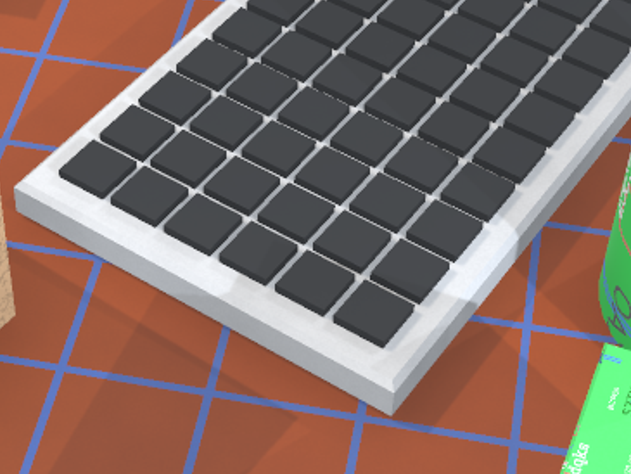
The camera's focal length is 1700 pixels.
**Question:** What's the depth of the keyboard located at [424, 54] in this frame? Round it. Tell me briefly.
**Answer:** 0.53 meters, roughly.

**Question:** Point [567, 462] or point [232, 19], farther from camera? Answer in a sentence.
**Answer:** That's point [232, 19].

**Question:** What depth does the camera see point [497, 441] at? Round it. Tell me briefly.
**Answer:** Looks like 0.45 meters.

